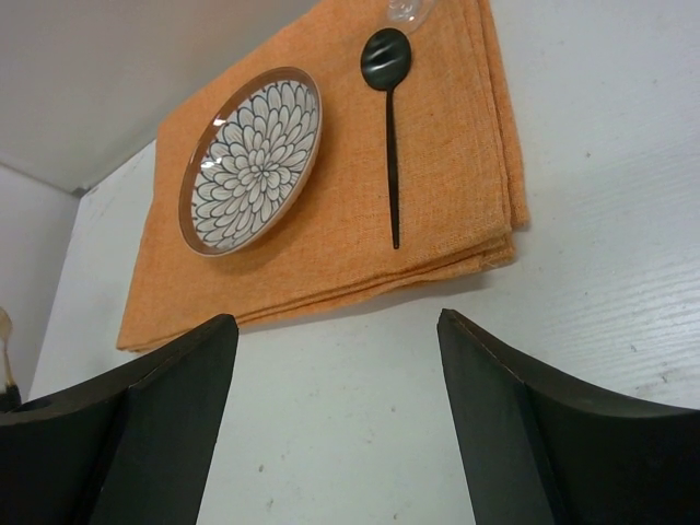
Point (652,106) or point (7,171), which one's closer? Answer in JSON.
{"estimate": "point (652,106)"}
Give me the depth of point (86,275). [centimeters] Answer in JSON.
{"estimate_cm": 68.0}
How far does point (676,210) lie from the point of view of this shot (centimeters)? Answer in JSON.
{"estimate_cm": 22.6}
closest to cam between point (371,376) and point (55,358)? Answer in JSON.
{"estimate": "point (371,376)"}
